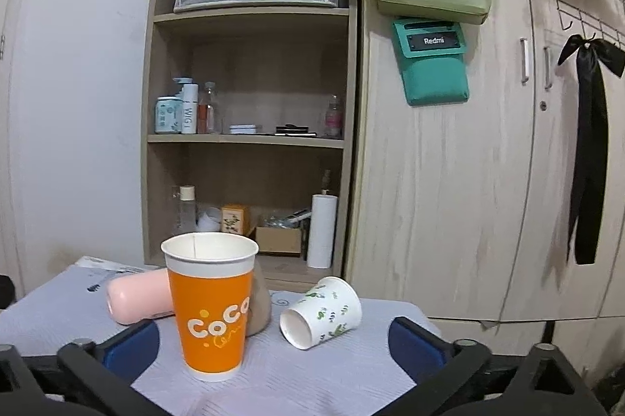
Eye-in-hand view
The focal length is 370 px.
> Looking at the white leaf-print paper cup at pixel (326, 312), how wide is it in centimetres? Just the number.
6.1
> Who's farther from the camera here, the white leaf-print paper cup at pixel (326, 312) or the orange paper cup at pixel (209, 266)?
white leaf-print paper cup
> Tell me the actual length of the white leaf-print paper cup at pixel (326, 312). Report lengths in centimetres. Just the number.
9.9
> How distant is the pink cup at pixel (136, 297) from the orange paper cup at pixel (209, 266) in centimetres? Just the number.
17.3
